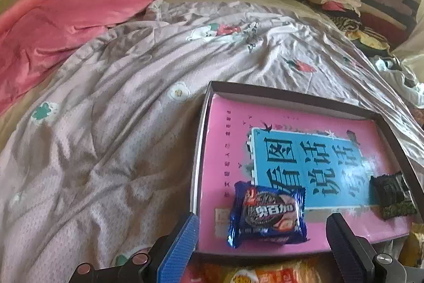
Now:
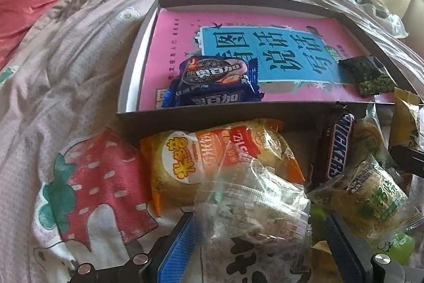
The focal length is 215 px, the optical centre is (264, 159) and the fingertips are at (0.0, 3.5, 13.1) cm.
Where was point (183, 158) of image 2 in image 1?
out of view
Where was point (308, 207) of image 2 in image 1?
out of view
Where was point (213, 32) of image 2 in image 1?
[264, 137]
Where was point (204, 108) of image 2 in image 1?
[265, 256]
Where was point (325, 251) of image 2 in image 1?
out of view
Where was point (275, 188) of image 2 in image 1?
out of view
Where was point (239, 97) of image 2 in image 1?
[289, 238]
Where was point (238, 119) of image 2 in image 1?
[287, 260]
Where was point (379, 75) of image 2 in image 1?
[403, 199]
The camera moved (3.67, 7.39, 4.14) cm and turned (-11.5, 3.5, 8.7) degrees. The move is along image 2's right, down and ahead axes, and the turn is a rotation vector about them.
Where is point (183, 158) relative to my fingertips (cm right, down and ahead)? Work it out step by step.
Same point in image 1: out of view, so can't triangulate
Estimated depth: about 11.6 cm
Right of the camera: about -4.6 cm
Down from the camera: about -0.1 cm
From the fingertips = (right, down, depth) - fingertips = (-4.6, -0.1, 11.6) - (0.0, 3.5, 13.1) = (-4.6, -3.6, -1.5) cm
Would closing now pinch that exact spot? no
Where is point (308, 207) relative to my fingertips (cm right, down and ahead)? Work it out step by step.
Same point in image 1: out of view, so can't triangulate
Estimated depth: about 11.5 cm
Right of the camera = (x - centre x) * depth / focal length = (308 - 264) * 11.5 / 215 = 2.4 cm
Down from the camera = (y - centre y) * depth / focal length = (207 - 159) * 11.5 / 215 = 2.6 cm
From the fingertips = (right, down, depth) - fingertips = (2.4, 2.6, 11.5) - (0.0, 3.5, 13.1) = (2.4, -0.9, -1.6) cm
Would closing now pinch that exact spot? maybe
